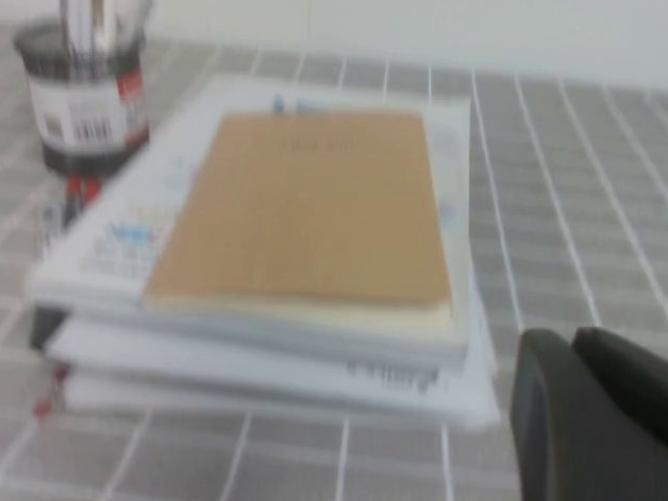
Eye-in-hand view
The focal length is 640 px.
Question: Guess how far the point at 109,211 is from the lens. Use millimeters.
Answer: Approximately 342 millimeters

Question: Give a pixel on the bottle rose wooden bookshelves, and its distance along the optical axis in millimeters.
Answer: No bottle rose wooden bookshelves in view, so I can't say.

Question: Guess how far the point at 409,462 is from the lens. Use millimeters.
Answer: Approximately 297 millimeters

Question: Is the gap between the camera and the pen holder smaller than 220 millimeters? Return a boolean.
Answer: False

